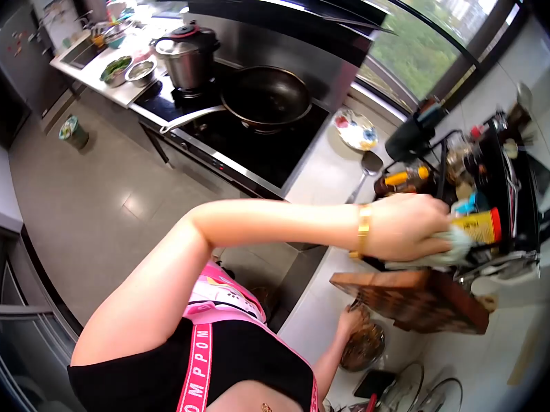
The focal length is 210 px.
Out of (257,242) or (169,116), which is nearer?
(257,242)

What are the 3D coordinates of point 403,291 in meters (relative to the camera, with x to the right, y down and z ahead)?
(0.238, 0.159, 0.315)

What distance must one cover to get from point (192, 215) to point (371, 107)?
92.8 cm

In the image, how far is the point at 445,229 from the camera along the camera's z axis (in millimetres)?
168

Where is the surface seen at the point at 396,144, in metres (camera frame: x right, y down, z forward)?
(0.502, -0.248, 0.738)

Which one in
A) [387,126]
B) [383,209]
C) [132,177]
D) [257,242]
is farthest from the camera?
[132,177]

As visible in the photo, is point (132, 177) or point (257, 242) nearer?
point (257, 242)

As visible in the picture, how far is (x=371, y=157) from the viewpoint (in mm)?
771

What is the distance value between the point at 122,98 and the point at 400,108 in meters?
1.293

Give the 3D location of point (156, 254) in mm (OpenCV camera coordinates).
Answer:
(-131, 55, 205)

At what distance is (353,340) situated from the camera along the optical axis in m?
0.560

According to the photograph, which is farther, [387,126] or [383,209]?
[387,126]

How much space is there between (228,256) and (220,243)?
1080 millimetres

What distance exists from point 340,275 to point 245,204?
426 millimetres

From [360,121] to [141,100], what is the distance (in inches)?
43.11

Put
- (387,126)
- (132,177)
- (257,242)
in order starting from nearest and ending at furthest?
(257,242) → (387,126) → (132,177)

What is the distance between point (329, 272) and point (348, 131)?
1.872 ft

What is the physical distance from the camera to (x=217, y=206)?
26.3 centimetres

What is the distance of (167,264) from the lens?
7.38 inches

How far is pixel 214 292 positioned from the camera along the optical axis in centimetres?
44.6

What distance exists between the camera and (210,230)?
249 mm

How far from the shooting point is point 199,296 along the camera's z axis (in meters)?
0.405

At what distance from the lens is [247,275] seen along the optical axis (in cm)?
127.1
